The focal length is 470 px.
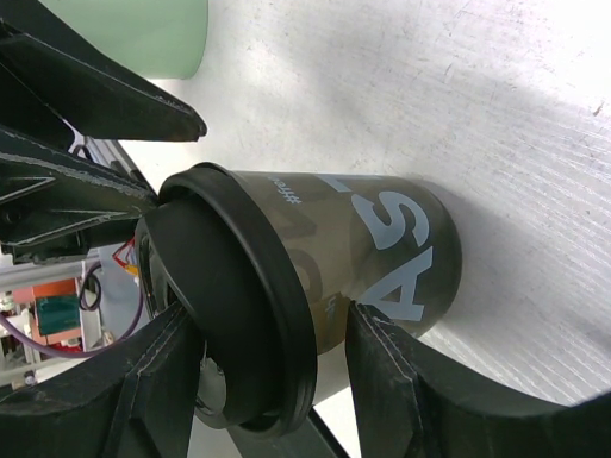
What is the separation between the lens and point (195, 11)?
1.068 ft

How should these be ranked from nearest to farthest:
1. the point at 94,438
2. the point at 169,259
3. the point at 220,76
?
the point at 94,438 < the point at 169,259 < the point at 220,76

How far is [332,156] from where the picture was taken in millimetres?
242

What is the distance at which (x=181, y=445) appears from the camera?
12.3 centimetres

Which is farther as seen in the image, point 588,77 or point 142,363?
point 588,77

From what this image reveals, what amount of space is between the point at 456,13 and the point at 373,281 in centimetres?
10.1

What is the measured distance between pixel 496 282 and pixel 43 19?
0.19 m

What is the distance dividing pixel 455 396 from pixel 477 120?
123 millimetres

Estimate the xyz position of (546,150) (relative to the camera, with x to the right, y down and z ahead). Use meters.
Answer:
(0.076, -0.025, 0.153)

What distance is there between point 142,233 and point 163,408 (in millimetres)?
57

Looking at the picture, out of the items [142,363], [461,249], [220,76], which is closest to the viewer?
[142,363]

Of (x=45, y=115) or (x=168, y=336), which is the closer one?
(x=168, y=336)

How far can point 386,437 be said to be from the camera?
0.344 ft

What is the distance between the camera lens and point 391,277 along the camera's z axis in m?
0.15

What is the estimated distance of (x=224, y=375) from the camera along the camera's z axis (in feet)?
0.39

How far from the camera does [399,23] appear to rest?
0.19 meters

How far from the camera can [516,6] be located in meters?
0.15

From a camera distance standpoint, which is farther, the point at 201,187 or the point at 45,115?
the point at 45,115

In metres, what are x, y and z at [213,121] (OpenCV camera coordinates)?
(-0.069, -0.081, 0.351)

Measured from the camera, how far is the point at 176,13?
319mm

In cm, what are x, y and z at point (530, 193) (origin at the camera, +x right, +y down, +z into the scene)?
(7.4, -1.2, 15.9)
